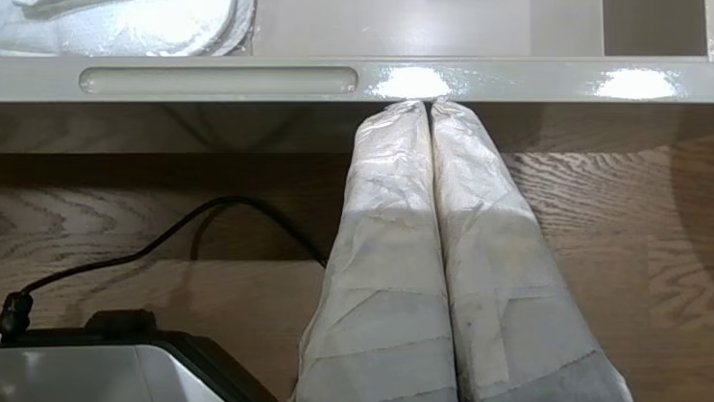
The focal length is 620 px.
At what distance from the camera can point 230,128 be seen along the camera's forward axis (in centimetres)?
36.1

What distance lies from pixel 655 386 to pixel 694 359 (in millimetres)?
64

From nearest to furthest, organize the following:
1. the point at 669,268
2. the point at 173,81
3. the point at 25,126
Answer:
the point at 173,81 < the point at 25,126 < the point at 669,268

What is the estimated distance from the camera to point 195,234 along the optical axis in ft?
2.828

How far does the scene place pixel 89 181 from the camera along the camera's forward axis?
87.2 centimetres

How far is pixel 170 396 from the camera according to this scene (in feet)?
2.010

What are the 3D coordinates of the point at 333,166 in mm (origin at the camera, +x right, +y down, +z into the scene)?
(-31, -48, 863)

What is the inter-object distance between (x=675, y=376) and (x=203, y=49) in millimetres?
749

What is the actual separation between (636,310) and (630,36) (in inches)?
21.22

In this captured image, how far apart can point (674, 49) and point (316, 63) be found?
219 mm

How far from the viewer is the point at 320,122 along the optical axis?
0.327 metres

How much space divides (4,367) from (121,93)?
466 millimetres

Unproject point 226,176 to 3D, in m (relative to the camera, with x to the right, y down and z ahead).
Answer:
(-0.179, -0.034, 0.864)

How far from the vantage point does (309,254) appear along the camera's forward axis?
0.855 meters

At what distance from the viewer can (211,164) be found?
2.847ft

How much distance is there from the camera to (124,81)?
274 millimetres

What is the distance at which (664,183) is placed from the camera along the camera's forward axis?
0.843 m

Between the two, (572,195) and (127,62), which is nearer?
(127,62)

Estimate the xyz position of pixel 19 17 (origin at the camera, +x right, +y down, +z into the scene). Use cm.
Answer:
(-23.8, -12.9, 43.7)

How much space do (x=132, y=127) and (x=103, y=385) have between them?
0.358 metres

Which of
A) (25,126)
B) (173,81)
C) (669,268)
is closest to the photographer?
(173,81)

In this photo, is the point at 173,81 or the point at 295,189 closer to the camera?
the point at 173,81

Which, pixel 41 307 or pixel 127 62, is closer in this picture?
pixel 127 62
